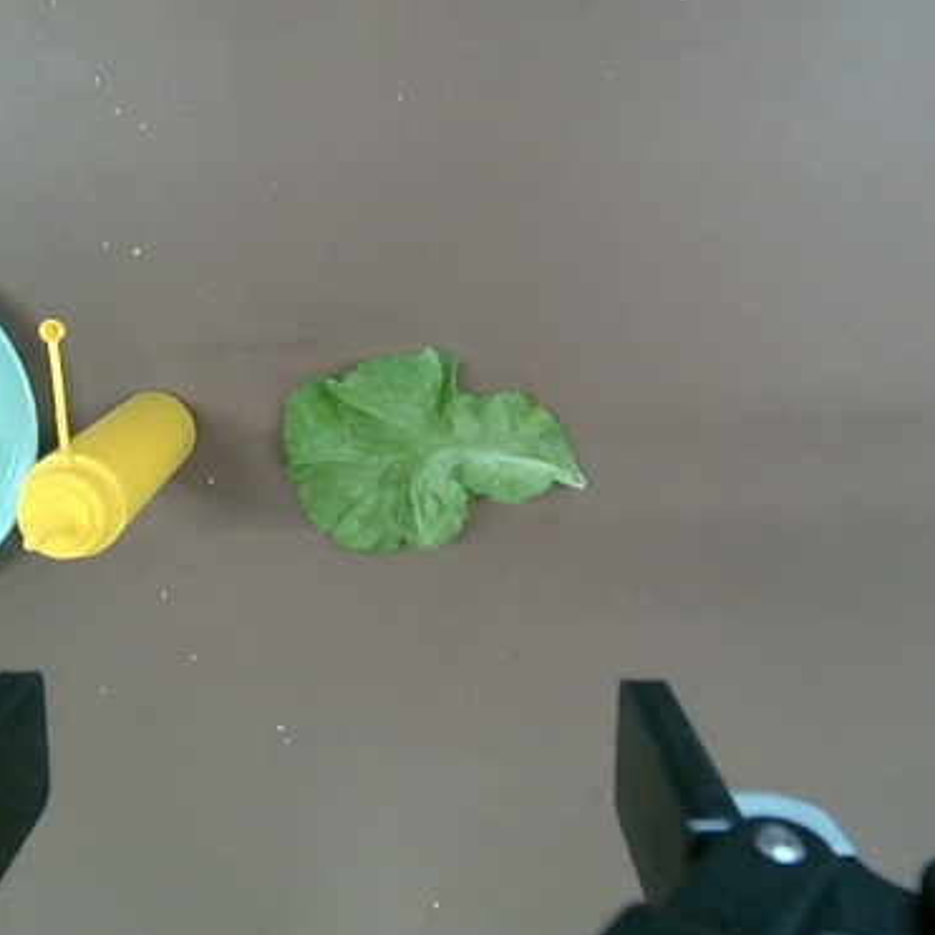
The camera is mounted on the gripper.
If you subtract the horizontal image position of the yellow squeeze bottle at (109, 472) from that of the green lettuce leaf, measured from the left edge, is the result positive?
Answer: yes
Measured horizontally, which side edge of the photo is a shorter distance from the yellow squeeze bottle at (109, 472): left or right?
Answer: left
